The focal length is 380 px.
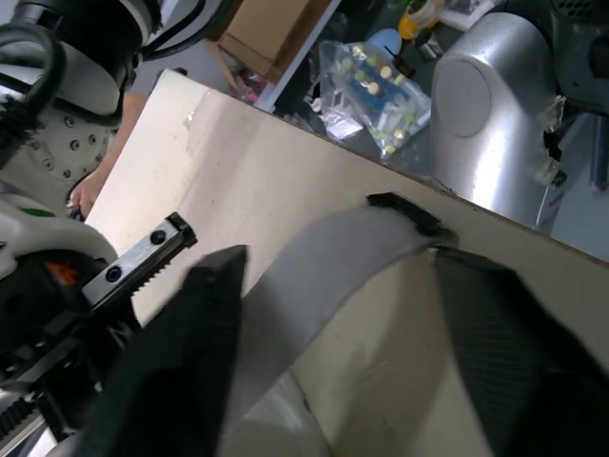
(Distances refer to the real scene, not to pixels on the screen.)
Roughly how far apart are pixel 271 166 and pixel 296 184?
0.097 feet

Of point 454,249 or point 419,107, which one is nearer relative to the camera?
point 454,249

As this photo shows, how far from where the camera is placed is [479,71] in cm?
24.3

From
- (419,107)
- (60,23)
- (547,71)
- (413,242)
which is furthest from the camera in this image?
(419,107)

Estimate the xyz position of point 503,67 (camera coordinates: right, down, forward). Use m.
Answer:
(0.124, -0.103, 0.232)

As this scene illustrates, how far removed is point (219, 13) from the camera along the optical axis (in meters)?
0.210

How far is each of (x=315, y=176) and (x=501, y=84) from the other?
0.157 metres

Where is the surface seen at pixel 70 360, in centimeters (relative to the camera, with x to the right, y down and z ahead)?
(-7.8, 4.3, 12.4)

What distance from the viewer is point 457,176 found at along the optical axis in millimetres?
269

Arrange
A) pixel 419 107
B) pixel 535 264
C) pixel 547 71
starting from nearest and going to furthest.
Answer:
pixel 535 264
pixel 547 71
pixel 419 107

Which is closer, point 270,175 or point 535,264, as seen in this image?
point 535,264

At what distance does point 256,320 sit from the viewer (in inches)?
4.01

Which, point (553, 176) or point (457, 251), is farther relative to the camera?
point (553, 176)

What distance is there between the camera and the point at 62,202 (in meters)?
0.175

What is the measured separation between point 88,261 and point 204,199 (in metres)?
0.112

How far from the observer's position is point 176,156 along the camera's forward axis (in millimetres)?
322

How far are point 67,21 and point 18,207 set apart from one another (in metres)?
0.094

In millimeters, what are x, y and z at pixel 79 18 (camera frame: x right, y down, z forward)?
(-102, -96, 167)

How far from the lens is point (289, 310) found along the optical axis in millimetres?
101

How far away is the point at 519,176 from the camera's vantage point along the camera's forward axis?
0.244m

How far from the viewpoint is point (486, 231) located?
9.3 cm

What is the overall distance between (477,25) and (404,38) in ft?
3.505

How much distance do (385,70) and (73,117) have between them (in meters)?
1.036
